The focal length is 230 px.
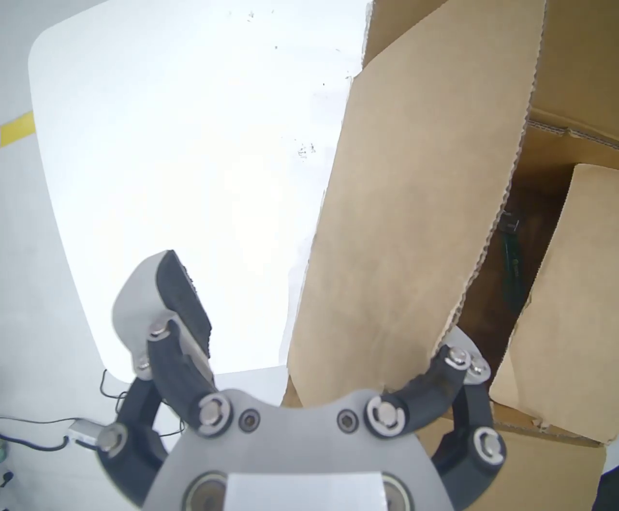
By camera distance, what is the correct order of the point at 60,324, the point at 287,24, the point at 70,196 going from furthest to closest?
the point at 60,324
the point at 70,196
the point at 287,24

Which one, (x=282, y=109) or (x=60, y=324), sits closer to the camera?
(x=282, y=109)

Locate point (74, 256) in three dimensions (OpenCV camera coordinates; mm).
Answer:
(-364, -2, 350)

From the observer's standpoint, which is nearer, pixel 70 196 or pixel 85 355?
pixel 70 196

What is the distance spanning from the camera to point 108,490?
42.76 inches

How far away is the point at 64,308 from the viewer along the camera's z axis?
3.351 ft

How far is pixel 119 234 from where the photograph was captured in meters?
0.342

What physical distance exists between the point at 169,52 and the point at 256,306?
14.85 inches

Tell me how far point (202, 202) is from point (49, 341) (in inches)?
55.40

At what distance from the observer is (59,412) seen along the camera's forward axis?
1.065m

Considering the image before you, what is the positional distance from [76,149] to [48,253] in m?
1.065

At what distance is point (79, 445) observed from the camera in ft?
3.492

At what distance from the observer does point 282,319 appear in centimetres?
35.8

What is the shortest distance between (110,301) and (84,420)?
1.288m

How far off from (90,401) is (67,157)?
1350 millimetres

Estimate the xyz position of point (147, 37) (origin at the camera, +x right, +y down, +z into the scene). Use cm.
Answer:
(-21.3, -30.4, 29.1)

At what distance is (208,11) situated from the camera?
0.283 metres

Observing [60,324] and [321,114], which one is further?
[60,324]

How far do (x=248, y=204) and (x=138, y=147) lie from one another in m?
0.179

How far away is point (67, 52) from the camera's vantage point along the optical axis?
11.63 inches

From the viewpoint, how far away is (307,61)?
0.292 metres

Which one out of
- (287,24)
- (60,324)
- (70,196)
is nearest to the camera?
(287,24)

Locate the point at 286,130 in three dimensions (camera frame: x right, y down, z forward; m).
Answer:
(-0.020, -0.172, 0.310)
